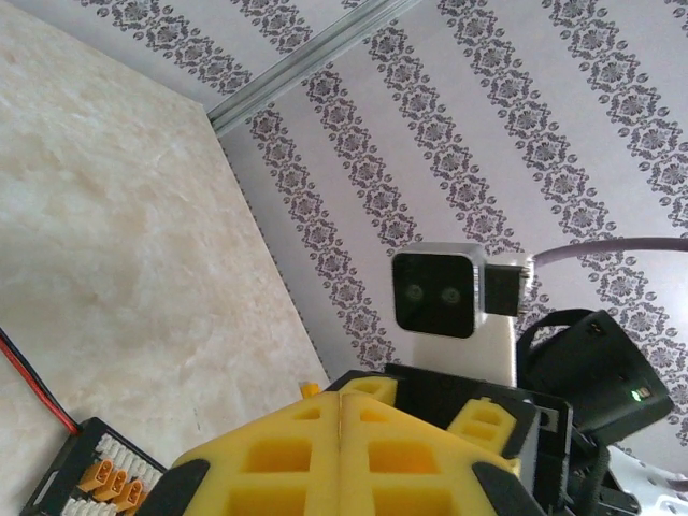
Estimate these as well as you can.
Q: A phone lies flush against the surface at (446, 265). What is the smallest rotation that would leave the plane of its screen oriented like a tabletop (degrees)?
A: 73°
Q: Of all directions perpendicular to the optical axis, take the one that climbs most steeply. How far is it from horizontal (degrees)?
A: 75°
